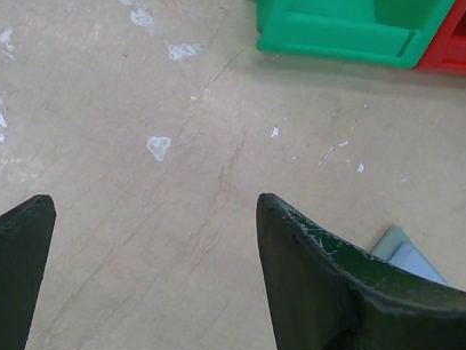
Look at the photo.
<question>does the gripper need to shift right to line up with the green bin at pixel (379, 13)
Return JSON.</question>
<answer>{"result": true}</answer>
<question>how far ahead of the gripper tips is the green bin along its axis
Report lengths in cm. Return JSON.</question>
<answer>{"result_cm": 21.8}</answer>
